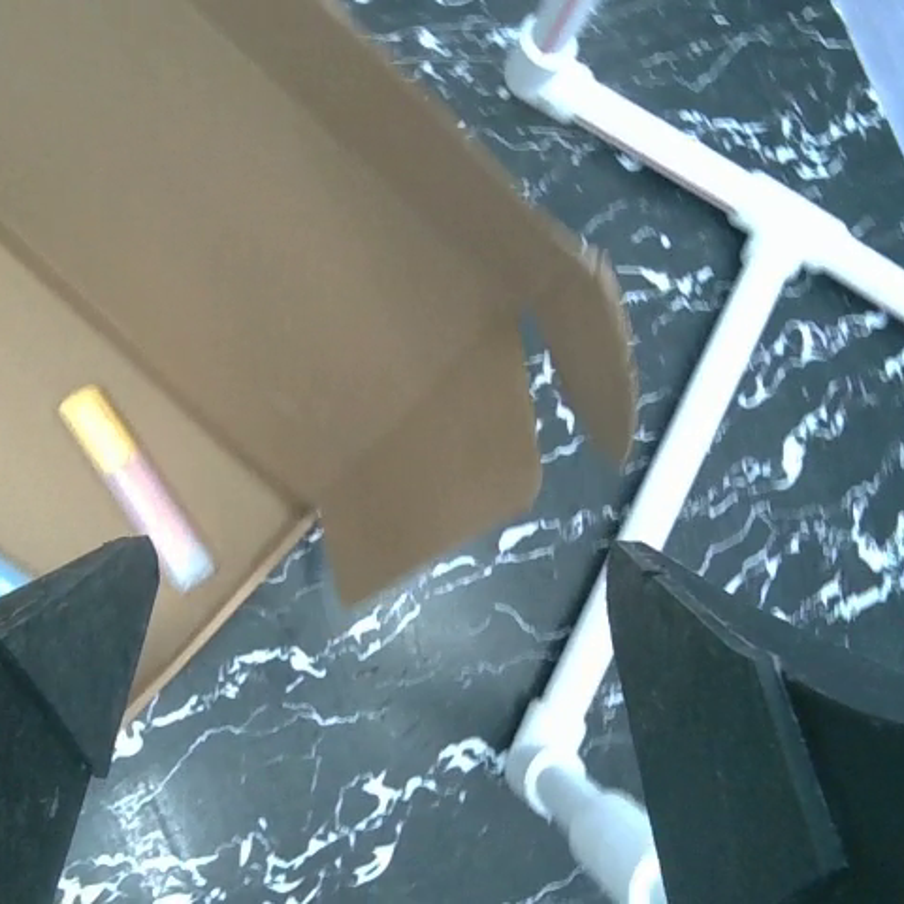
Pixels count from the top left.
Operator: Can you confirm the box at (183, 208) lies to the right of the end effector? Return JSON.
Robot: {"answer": false}
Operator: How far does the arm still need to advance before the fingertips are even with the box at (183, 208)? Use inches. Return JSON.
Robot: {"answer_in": 7.5}
